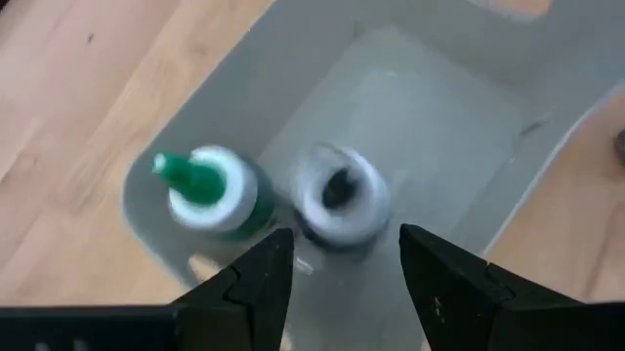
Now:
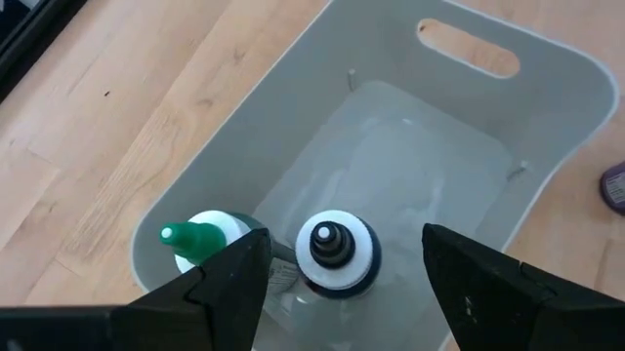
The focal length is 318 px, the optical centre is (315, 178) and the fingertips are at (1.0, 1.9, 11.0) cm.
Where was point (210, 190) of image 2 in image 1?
[210, 131]
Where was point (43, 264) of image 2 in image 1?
[30, 218]
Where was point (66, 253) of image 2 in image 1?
[55, 206]
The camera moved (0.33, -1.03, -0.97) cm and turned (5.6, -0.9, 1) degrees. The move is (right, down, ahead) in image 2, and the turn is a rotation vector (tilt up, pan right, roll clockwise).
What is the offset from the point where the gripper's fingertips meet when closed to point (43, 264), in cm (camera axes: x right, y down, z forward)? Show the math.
In image 1: (30, 218)
Lens distortion: small, but the parallax is too slight for a reliable depth
Depth by eye ≈ 23.4 cm
Right of the camera ≈ -20.3 cm
Down from the camera ≈ 6.4 cm
From the fingertips = (right, down, depth) − fingertips = (-20.3, 6.4, 23.4) − (1.0, 1.9, 11.0) = (-21.3, 4.5, 12.4) cm
Is that point where the fingertips would close? no
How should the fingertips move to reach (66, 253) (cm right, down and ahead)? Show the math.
In image 1: (55, 206)
Lens distortion: small
With the camera's turn undone = (55, 206) rotated by (-5.6, 0.9, -1) degrees = (60, 242)
Disparity in y = 242 − 253 = -11 px
Pixels from centre = 242 − 178 = 64 px
Depth = (focal length × move down − pixels from centre × move ahead) / disparity = (318 × (-1.03) − 64 × (-0.97)) / (-11) = (-327.54 − (-62.08)) / (-11) = -265.46 / (-11) = 24.1 cm
Right of the camera ≈ -19.1 cm
Down from the camera ≈ 5.7 cm
From the fingertips = (right, down, depth) − fingertips = (-19.1, 5.7, 24.1) − (1.0, 1.9, 11.0) = (-20.1, 3.8, 13.1) cm
Is that point where the fingertips would close? no
